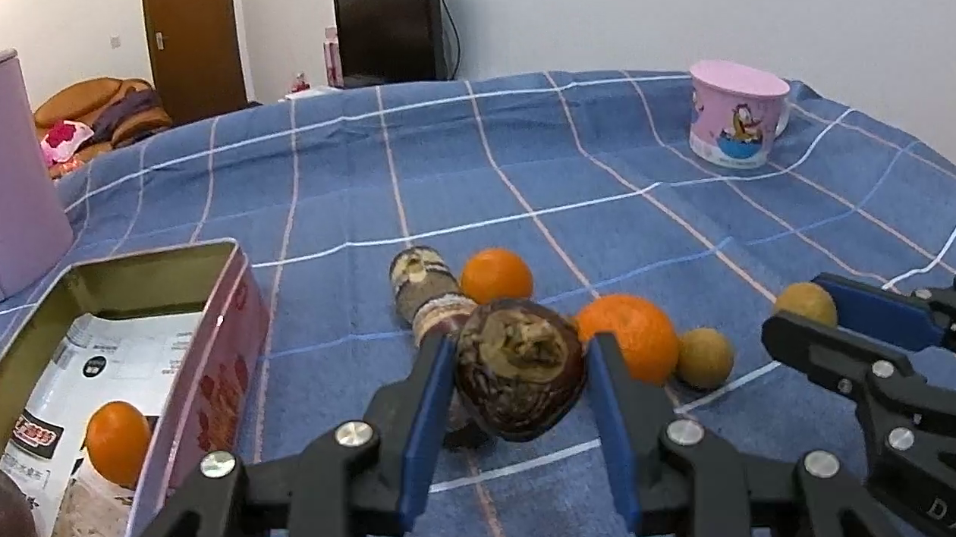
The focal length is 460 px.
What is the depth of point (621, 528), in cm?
13.2
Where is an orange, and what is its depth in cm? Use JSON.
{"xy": [648, 340], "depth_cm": 17.3}
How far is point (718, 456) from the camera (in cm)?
7.0
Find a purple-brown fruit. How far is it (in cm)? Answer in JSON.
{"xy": [522, 372], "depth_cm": 11.2}
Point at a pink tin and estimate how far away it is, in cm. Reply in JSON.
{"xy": [737, 101], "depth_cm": 37.2}
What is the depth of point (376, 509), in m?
0.064
